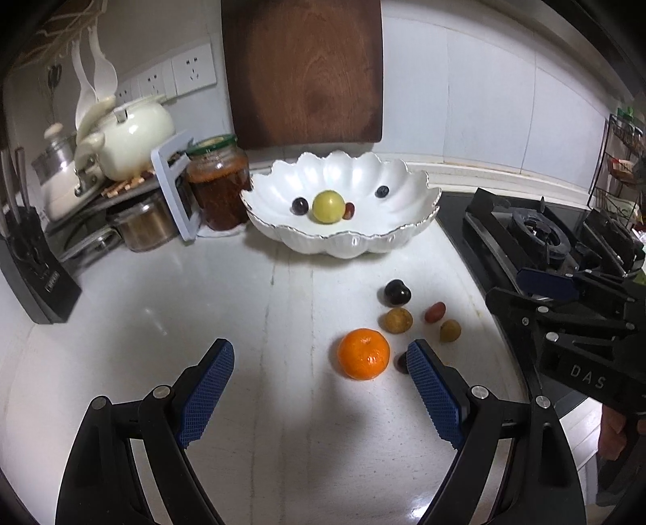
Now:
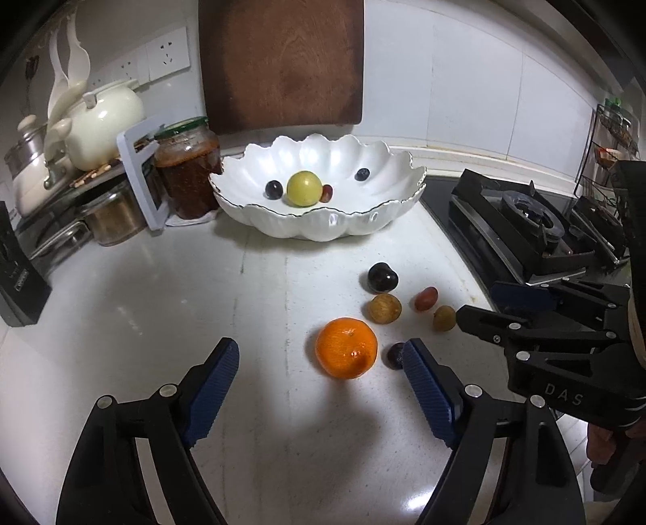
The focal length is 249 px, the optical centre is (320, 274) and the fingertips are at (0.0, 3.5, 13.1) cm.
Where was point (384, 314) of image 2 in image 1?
[397, 325]
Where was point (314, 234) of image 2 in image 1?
[338, 253]
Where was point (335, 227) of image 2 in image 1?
[357, 248]
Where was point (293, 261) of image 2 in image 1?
[319, 275]
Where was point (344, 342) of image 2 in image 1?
[361, 349]
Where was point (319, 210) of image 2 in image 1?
[344, 234]
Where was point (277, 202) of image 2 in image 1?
[303, 218]
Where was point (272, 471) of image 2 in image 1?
[295, 457]
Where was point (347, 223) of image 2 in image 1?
[368, 244]
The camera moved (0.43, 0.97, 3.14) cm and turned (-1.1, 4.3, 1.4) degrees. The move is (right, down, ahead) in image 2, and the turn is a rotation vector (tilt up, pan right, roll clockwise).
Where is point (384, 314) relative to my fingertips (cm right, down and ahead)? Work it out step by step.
Match in image 1: (397, 325)
Lens distortion: small
Without the rotation = (397, 325) rotated by (1.1, -4.3, -1.4) degrees = (378, 317)
Parallax in x = 378 - 384 = -6 px, too small to triangulate
Depth: about 19.6 cm
Right of the camera: about 5.2 cm
Down from the camera: about 3.3 cm
Offset = (right, down, depth) - fingertips = (5.2, 3.3, 19.6) - (0.0, 3.5, 13.1) = (5.2, -0.2, 6.5) cm
Between the fingers? no
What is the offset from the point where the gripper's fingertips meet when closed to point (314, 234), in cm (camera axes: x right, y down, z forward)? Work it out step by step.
Match in image 1: (338, 253)
Lens distortion: small
Without the rotation = (338, 253) rotated by (1.1, -4.3, -1.4) degrees = (319, 248)
Parallax in y = 248 - 234 = 14 px
Pixels from centre = 248 - 274 = -26 px
Depth = (focal length * move down - pixels from centre * move ahead) / parallax = (249 * 0.97 - (-26) * 3.14) / 14 = (241.53 - (-81.64)) / 14 = 323.17 / 14 = 23.1 cm
Right of the camera = (x - centre x) * depth / focal length = (314 - 320) * 23.1 / 249 = -0.6 cm
Down from the camera = (y - centre y) * depth / focal length = (234 - 274) * 23.1 / 249 = -3.7 cm
Offset = (right, down, depth) - fingertips = (-0.6, -3.7, 23.1) - (0.0, 3.5, 13.1) = (-0.6, -7.2, 10.0) cm
Between the fingers? no
